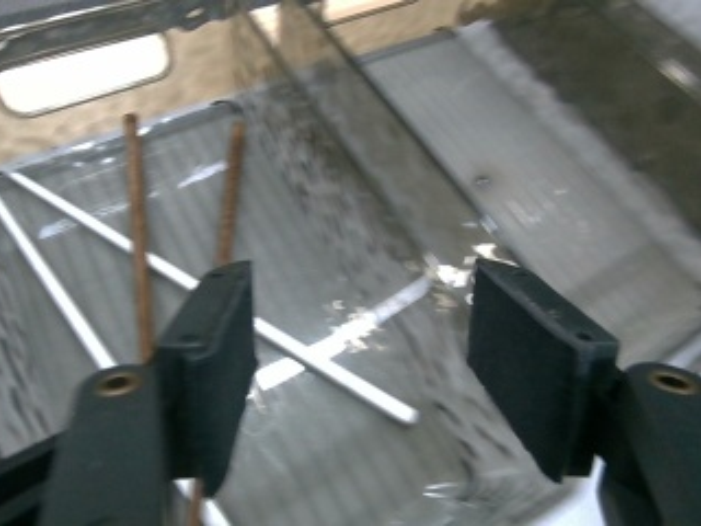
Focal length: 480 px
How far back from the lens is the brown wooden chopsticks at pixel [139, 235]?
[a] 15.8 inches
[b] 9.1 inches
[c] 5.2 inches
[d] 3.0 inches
b
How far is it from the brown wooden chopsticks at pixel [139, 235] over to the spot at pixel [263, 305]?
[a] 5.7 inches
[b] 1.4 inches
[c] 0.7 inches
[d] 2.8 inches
d
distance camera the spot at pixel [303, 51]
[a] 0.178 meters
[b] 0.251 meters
b
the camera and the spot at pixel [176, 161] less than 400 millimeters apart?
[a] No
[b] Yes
b
